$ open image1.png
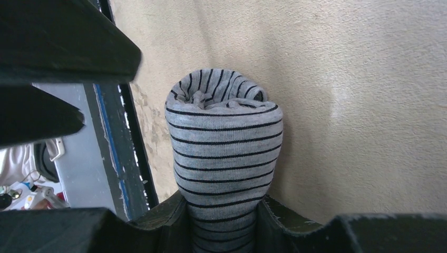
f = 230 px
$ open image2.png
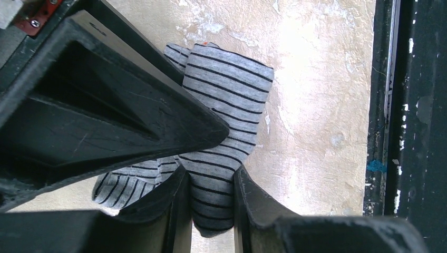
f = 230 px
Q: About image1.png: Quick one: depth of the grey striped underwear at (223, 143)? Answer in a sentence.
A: The camera is separated from the grey striped underwear at (223, 143) by 8.9cm.
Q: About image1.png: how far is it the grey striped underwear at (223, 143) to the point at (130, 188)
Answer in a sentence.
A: The grey striped underwear at (223, 143) and the point at (130, 188) sit about 25.1cm from each other.
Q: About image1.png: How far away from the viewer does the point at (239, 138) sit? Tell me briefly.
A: The camera is separated from the point at (239, 138) by 8.9cm.
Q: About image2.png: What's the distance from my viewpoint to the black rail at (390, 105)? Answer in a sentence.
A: From the look of it, the black rail at (390, 105) is 16.8cm from the camera.
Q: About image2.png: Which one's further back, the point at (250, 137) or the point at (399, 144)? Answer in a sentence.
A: Seen from the camera, of the point at (250, 137) and the point at (399, 144) the further one is the point at (399, 144).
